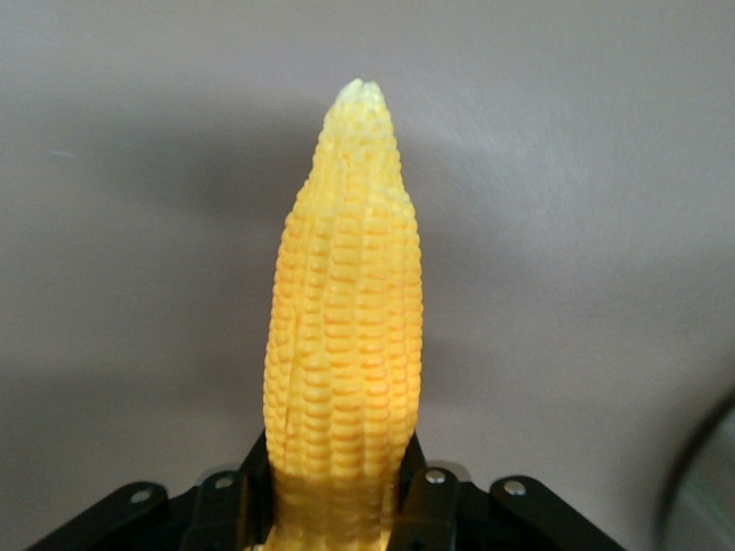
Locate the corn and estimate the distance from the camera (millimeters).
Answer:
(346,321), 119 millimeters

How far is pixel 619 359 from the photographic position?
0.19m

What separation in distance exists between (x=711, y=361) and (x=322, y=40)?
0.21 metres

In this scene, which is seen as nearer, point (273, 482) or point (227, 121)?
point (273, 482)

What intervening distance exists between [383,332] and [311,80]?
101 millimetres

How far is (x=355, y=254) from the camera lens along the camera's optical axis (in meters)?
0.12

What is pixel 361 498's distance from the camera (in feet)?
0.41

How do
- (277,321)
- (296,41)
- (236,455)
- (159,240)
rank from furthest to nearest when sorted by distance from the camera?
1. (236,455)
2. (159,240)
3. (296,41)
4. (277,321)

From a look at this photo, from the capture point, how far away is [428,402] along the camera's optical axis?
0.20 metres

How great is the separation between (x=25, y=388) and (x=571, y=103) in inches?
10.27

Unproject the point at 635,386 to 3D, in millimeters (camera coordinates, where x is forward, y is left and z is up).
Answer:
(193, -116, -48)

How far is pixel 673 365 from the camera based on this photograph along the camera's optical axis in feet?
0.62

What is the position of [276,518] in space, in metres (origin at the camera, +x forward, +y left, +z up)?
(0.129, 0.028, -0.070)

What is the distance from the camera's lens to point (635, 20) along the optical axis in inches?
6.19

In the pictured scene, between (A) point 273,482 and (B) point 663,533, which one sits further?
(B) point 663,533

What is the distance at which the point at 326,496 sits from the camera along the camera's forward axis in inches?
4.83

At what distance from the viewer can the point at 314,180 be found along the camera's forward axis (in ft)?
0.41

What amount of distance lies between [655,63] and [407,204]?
0.12 metres
